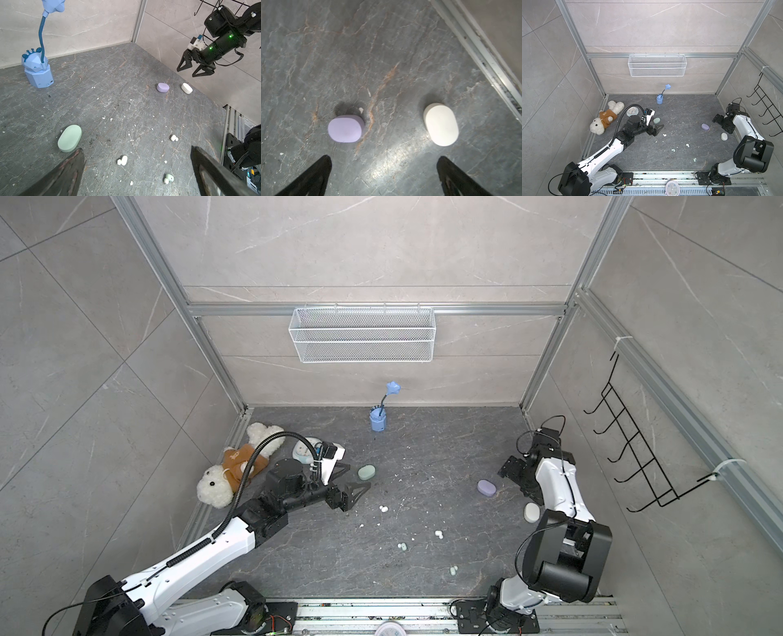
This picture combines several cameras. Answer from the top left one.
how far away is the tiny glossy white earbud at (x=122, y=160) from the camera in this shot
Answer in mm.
290 millimeters
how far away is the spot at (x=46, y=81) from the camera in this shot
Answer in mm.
369 millimeters
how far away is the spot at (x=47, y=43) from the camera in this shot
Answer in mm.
457 millimeters
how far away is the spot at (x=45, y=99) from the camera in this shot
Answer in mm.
356 millimeters
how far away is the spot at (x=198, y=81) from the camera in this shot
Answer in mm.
643 millimeters
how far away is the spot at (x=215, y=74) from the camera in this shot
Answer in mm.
566 millimeters
